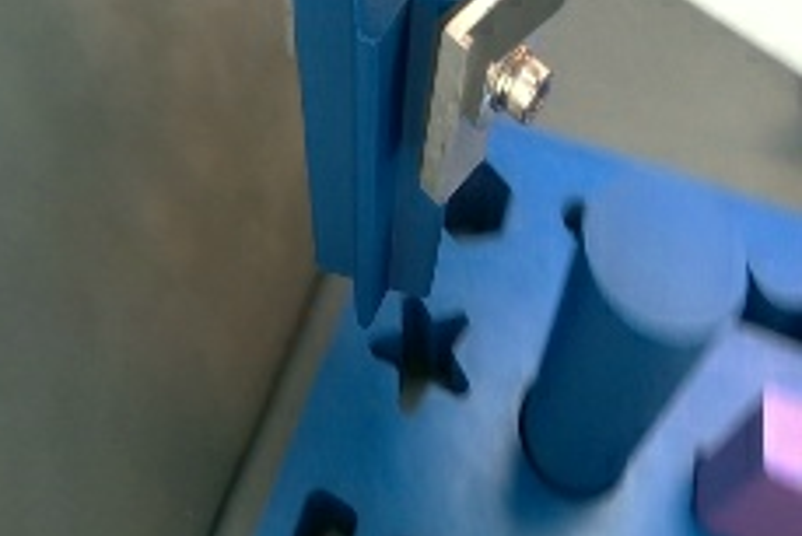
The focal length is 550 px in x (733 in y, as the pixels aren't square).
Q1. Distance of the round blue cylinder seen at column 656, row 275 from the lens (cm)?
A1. 14.0 cm

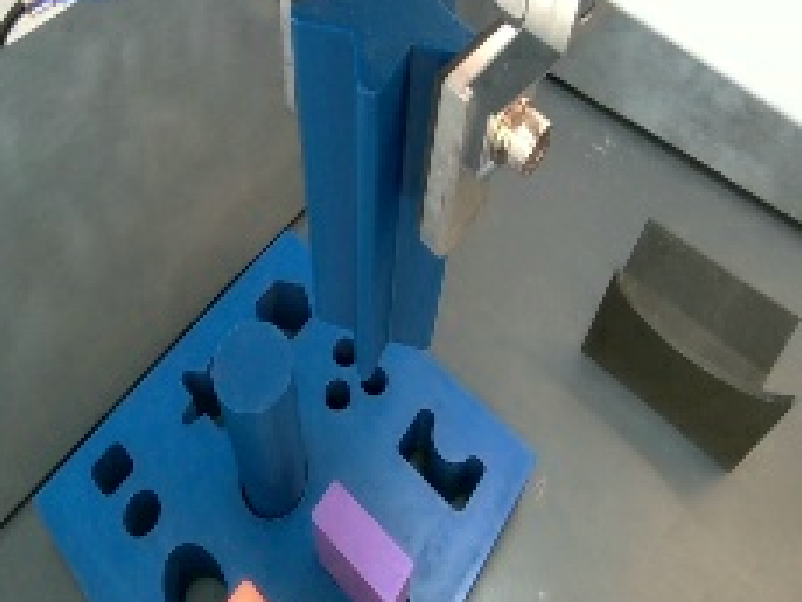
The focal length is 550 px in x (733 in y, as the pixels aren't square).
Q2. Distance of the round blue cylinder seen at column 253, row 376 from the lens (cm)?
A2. 26.9 cm

